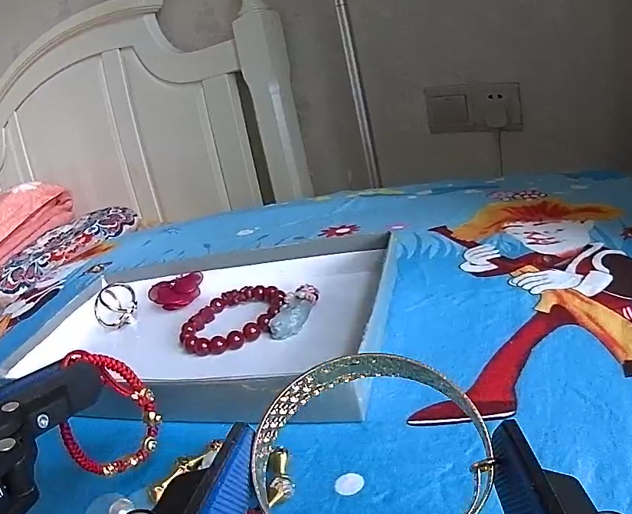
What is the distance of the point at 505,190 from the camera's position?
0.500m

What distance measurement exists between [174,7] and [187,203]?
0.483m

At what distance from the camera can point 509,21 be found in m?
0.694

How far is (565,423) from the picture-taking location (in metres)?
0.178

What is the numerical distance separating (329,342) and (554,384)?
135mm

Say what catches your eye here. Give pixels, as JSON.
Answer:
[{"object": "red cord bracelet", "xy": [109, 416]}, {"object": "gold bangle", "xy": [373, 462]}]

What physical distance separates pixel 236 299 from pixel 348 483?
0.201m

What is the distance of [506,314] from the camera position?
27.2 cm

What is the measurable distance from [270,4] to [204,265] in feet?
2.322

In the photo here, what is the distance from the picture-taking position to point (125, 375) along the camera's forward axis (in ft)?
0.573

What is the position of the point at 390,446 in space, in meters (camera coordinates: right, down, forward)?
(0.032, 0.084, 0.196)

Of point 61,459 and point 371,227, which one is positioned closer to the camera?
point 61,459

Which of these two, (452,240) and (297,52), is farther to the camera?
(297,52)

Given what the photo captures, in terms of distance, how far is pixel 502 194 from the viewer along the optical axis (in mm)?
490

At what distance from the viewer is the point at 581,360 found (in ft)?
0.699

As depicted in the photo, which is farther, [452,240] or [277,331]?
[452,240]

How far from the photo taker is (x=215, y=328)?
33.6 cm

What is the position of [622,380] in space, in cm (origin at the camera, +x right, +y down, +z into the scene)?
(14.9, 5.7, 19.0)
